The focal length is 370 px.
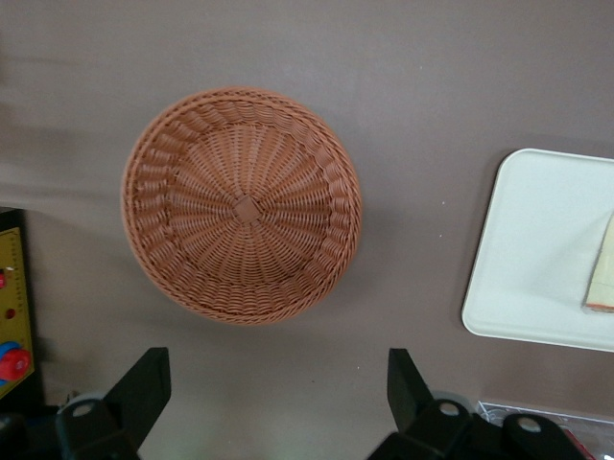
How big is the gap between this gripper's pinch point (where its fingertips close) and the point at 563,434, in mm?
103

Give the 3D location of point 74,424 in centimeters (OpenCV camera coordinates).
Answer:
(-6.2, 5.0, 9.8)

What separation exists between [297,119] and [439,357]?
401mm

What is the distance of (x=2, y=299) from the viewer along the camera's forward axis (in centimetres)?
48.8

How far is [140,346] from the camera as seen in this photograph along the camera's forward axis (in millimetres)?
565

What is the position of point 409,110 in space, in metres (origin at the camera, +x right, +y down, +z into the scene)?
(0.125, -0.156, 0.464)

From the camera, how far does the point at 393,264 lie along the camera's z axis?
0.518 metres

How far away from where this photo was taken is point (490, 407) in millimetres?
573

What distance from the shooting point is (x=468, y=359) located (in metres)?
0.555

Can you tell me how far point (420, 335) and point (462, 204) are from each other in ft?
0.658

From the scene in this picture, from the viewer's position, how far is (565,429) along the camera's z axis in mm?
578

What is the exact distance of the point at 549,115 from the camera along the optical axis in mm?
461

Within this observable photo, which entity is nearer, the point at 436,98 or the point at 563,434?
the point at 563,434

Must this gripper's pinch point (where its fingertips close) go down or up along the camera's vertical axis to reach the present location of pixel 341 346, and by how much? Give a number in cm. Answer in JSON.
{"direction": "down", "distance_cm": 11.4}

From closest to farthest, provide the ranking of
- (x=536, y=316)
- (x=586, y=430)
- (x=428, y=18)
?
(x=428, y=18) → (x=536, y=316) → (x=586, y=430)

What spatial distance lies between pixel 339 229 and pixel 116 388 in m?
0.374

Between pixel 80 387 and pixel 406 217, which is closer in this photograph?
pixel 406 217

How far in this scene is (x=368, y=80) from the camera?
45.6 cm

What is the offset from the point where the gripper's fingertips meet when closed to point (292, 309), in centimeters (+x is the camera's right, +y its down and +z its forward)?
(-1.0, 4.2, 31.2)

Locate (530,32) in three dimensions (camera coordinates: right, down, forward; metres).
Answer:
(0.261, -0.240, 0.437)

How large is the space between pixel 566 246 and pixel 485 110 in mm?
219

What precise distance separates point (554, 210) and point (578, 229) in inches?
1.71

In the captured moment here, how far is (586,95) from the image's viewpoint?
0.454 m

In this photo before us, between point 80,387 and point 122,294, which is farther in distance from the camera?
point 80,387

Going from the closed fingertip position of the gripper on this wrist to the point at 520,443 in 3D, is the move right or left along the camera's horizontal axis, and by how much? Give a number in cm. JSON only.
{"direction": "right", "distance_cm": 6.3}

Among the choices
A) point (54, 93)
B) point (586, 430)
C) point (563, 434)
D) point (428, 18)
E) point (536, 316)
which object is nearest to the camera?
point (563, 434)

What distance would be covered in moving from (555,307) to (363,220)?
1.002 feet
